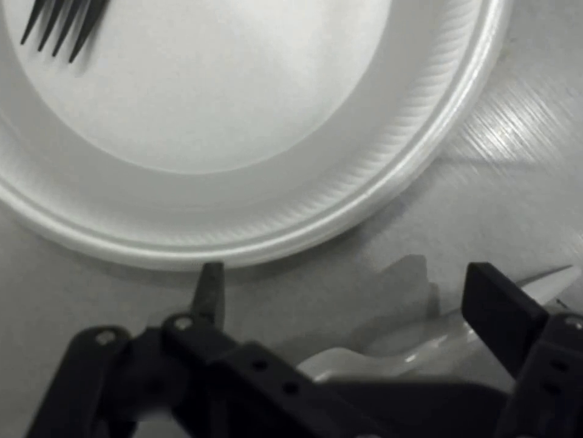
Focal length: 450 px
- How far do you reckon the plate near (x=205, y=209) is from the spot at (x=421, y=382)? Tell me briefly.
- Best guess: 0.10 metres.
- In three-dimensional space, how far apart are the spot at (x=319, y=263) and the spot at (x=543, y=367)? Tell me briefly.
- Looks like 0.10 metres.
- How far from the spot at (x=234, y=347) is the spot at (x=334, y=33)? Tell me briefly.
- Around 0.13 metres.
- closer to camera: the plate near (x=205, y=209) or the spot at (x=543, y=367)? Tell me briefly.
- The spot at (x=543, y=367) is the nearer one.
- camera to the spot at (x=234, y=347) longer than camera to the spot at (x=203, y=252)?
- No
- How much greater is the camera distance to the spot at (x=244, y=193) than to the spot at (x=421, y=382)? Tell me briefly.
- Around 0.07 metres, I think.
